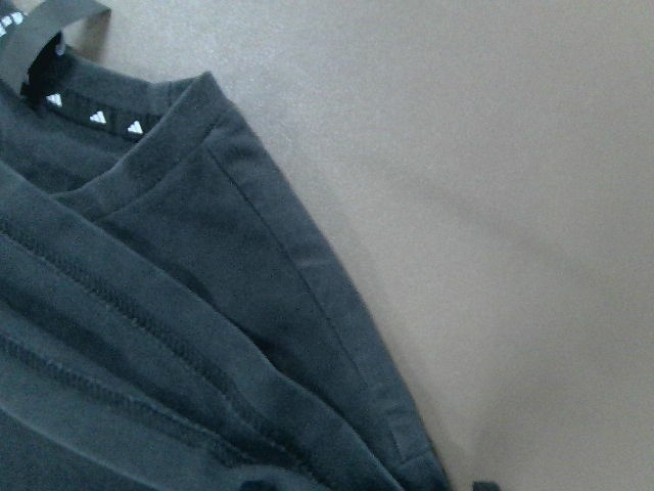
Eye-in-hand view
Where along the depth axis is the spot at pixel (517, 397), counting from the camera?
~15.2cm
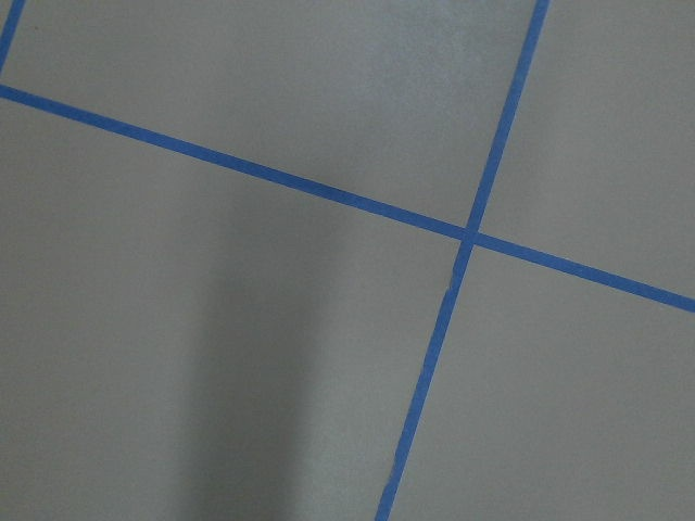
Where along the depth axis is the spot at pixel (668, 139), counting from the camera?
~39.7cm
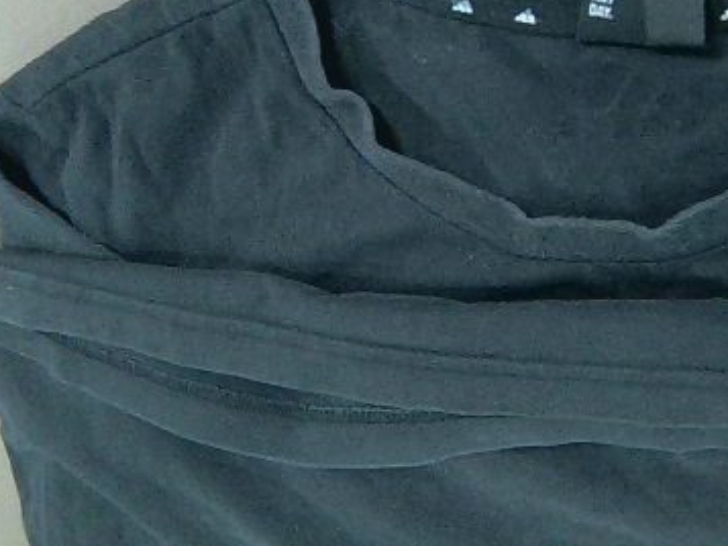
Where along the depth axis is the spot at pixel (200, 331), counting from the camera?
~36.8cm
